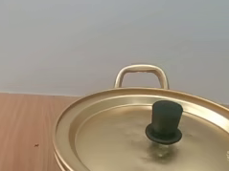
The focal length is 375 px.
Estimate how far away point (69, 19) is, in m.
0.453
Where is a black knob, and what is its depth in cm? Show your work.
Location: (164, 120)
Edge pixels: (162, 143), (164, 100)
Size in the image = √((164 - 162)² + (143 - 100)²) = 43 px
True size ≈ 3.3 cm
Distance = focal length · true size / size in the image = 375 · 3.3 / 43 = 28.8 cm
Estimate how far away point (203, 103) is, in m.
0.345
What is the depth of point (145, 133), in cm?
29.3
